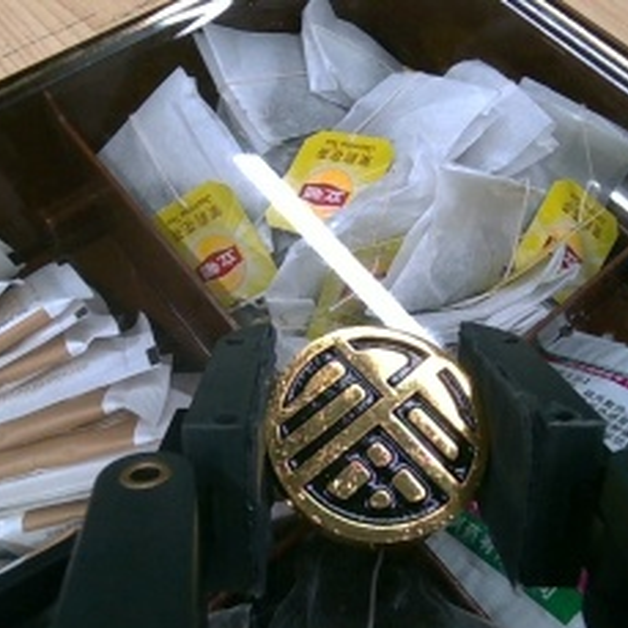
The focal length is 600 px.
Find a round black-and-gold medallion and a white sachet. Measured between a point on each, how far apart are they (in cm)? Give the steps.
Round black-and-gold medallion: pixel (377, 448), depth ≈ 8.5 cm
White sachet: pixel (456, 250), depth ≈ 14.7 cm
Difference in the image plane ≈ 4.5 cm
Depth difference = 14.7 - 8.5 = 6.2 cm
Distance = sqrt(difference in the image plane^2 + depth difference^2) = sqrt(4.5^2 + 6.2^2) = 7.7 cm
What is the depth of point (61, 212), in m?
0.177
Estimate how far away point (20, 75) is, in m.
0.146
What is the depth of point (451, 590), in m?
0.105
